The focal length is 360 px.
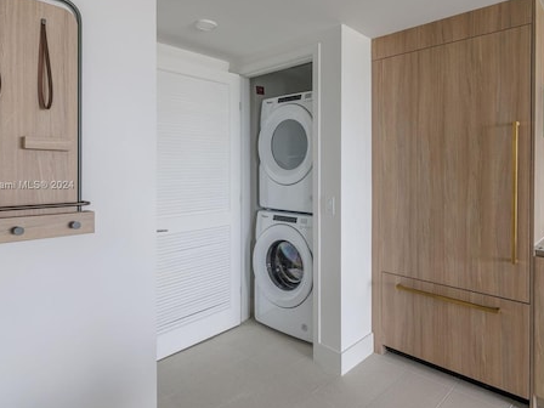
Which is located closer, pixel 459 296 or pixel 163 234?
pixel 459 296

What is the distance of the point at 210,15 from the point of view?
2064 millimetres

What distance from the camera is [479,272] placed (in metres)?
1.95

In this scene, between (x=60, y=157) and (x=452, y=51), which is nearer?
(x=60, y=157)

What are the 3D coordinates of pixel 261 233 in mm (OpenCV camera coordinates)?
(-71, 237, 2957)

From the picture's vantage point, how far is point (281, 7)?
192cm

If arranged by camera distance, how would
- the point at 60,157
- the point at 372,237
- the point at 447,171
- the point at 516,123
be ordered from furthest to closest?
1. the point at 372,237
2. the point at 447,171
3. the point at 516,123
4. the point at 60,157

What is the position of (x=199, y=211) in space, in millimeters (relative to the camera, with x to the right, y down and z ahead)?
(-518, 53, 2714)

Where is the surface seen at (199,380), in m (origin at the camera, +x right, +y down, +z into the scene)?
(-0.43, 1.07, 2.30)

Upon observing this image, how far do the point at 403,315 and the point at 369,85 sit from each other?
61.2 inches

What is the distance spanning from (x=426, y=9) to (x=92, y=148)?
5.93 ft

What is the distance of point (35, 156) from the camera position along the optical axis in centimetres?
112

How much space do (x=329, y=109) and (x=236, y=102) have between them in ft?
3.02

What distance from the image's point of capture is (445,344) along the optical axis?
7.00 feet

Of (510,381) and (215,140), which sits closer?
(510,381)

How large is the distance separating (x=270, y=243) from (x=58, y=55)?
2008mm

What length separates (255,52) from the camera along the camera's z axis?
8.88 feet

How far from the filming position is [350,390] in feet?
6.92

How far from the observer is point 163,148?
8.14 feet

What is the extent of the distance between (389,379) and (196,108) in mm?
2207

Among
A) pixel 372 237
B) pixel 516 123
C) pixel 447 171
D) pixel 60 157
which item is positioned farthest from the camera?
pixel 372 237

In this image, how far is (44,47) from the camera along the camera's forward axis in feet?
3.65

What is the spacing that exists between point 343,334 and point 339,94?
4.95 feet
